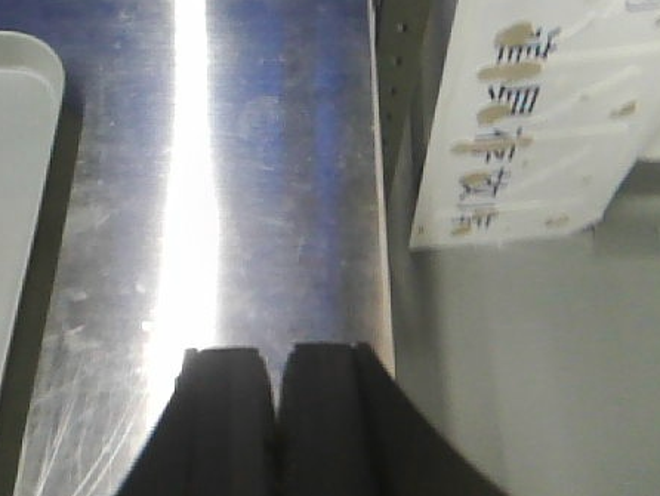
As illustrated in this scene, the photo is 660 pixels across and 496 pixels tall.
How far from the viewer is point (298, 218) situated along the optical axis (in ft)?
0.99

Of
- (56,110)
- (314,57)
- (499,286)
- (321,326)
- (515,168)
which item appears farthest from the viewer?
(499,286)

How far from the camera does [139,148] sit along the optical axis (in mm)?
318

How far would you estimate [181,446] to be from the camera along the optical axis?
90mm

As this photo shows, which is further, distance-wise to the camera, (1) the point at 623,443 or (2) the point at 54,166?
(1) the point at 623,443

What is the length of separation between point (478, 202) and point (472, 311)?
183mm

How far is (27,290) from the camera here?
0.29 meters

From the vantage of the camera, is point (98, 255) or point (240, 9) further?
point (240, 9)

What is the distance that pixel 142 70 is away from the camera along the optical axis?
338 millimetres

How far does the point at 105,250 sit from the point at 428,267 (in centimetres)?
97.2

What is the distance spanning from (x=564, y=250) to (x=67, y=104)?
1039 mm

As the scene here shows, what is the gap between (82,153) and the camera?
1.036ft

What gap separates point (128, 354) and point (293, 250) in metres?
0.08

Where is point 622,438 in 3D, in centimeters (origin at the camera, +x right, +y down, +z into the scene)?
(40.6, 26.5, 109.2)

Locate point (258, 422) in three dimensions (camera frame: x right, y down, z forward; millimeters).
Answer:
(-9, 22, 95)

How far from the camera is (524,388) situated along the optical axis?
3.714 feet

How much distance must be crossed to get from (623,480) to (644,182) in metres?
0.46

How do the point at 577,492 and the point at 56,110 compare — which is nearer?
the point at 56,110

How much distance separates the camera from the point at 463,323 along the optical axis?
1.19 meters

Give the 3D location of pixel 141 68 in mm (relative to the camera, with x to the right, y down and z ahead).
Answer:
(-89, -85, 339)

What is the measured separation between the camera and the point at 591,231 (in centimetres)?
125.2

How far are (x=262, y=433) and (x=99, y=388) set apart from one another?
19.6 cm

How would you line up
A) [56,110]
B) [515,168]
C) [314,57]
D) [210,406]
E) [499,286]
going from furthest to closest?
1. [499,286]
2. [515,168]
3. [314,57]
4. [56,110]
5. [210,406]
